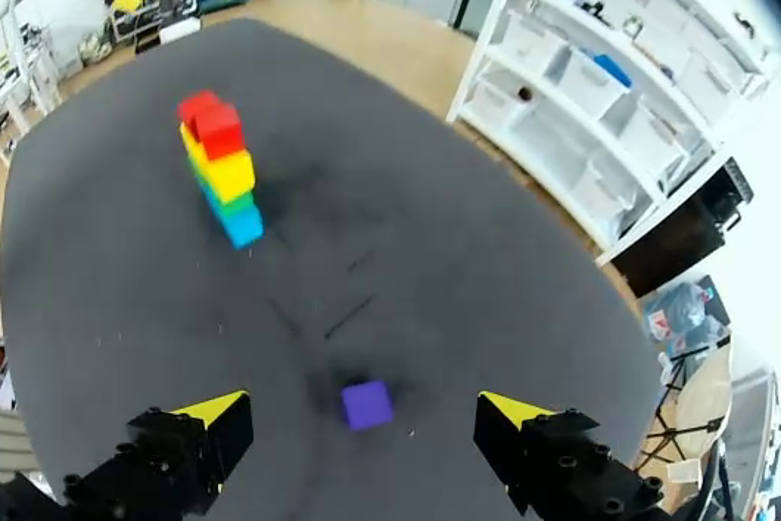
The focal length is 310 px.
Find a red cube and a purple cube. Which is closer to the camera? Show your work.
Red cube: at (220, 135), depth ~ 18.0 cm
Purple cube: at (367, 402), depth ~ 20.5 cm
Comparison: 18.0 < 20.5
Closer: red cube
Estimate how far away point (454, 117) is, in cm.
149.3
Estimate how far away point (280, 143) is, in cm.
33.3
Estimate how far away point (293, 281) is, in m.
0.266
